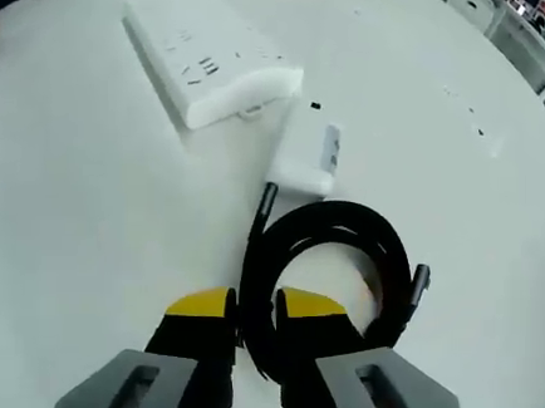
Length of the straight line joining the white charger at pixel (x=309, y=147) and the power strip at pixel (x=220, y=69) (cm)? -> 7.9
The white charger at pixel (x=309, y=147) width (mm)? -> 31
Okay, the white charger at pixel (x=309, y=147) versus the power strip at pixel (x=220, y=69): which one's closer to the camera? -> white charger
